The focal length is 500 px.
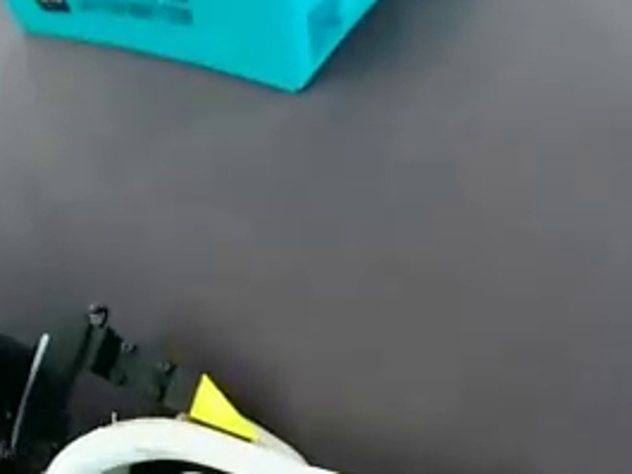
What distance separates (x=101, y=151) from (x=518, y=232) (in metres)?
0.299

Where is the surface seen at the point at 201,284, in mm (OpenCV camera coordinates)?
(-69, 26, 296)

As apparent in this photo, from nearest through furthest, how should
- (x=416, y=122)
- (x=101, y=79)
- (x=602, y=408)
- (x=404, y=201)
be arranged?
(x=602, y=408) < (x=404, y=201) < (x=416, y=122) < (x=101, y=79)

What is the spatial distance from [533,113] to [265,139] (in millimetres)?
181

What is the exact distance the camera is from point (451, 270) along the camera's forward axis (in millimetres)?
279

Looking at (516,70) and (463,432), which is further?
(516,70)

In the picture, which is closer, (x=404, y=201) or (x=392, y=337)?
(x=392, y=337)

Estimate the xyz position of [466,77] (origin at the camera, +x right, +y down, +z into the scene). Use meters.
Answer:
(0.100, -0.118, 0.338)

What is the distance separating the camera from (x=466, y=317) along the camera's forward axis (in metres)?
0.266

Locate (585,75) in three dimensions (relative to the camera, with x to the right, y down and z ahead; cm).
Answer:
(19.3, -13.5, 33.3)

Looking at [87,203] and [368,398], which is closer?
[368,398]

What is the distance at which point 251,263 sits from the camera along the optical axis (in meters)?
0.297

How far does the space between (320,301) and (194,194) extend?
114 mm

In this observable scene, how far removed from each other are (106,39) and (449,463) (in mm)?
427

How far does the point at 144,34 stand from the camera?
0.364 metres

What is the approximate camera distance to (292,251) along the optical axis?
0.297 meters

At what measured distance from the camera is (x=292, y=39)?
1.003ft

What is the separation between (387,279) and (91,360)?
6.46 inches

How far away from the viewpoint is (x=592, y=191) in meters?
0.290

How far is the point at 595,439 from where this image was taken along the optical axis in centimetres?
22.7

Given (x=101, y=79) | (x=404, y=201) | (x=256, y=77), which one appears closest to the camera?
(x=404, y=201)

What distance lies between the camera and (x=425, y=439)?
242 millimetres

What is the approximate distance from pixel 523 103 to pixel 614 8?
0.171 m
